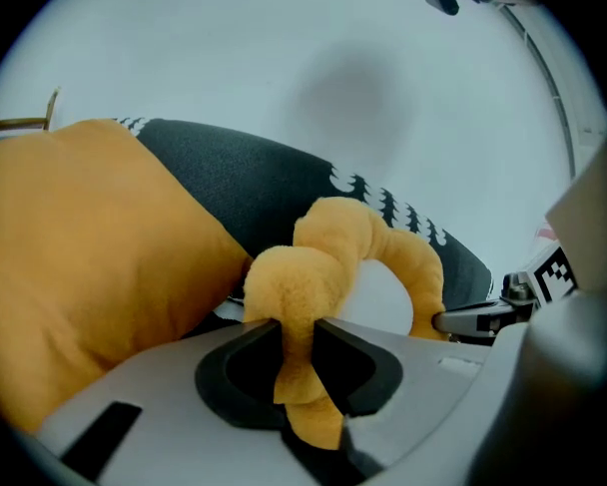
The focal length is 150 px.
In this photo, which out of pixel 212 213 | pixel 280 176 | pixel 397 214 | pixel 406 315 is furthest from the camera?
pixel 397 214

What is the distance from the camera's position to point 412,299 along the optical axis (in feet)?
0.545

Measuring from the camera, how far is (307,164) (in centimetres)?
24.4

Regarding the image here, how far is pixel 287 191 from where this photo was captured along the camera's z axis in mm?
225

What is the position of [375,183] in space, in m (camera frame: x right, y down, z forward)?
(0.160, -0.131, 0.303)

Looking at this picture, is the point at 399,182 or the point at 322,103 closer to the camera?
the point at 322,103

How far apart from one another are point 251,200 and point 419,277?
258mm

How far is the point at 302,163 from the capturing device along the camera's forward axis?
0.796ft

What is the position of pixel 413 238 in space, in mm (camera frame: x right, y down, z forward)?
(151, -6, 182)

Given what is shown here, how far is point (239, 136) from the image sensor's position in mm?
234

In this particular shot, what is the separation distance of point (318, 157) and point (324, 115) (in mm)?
92

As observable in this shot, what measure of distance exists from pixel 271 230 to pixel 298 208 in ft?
0.172

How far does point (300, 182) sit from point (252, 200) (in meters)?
0.081

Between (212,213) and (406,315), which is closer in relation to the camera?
(406,315)

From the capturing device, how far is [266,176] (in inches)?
8.85

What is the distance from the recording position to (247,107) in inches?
9.31

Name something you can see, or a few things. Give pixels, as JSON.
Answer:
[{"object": "orange plush", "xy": [307, 272]}]

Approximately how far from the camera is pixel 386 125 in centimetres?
25.7
